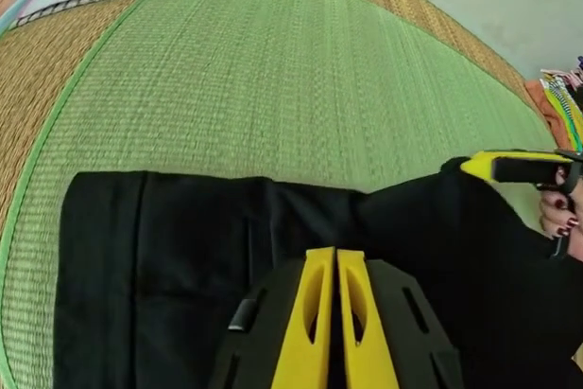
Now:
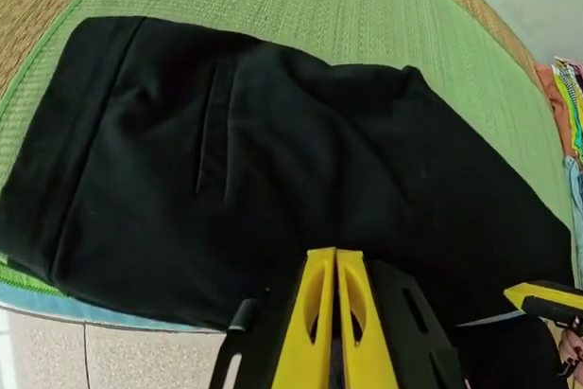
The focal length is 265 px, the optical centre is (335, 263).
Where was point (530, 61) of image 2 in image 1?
[519, 81]
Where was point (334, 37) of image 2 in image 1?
[335, 133]
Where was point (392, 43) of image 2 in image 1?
[394, 116]
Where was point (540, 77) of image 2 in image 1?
[532, 94]
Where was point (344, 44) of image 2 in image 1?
[347, 140]
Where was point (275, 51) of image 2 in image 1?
[282, 189]
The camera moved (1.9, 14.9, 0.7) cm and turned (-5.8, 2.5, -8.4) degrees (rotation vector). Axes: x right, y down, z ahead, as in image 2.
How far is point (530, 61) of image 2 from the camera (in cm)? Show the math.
Same point in image 1: (519, 81)
Lens distortion: too large to triangulate
Estimated depth ≈ 98.0 cm
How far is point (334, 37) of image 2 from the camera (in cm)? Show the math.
Same point in image 1: (335, 133)
Lens distortion: too large to triangulate
Estimated depth ≈ 36.7 cm
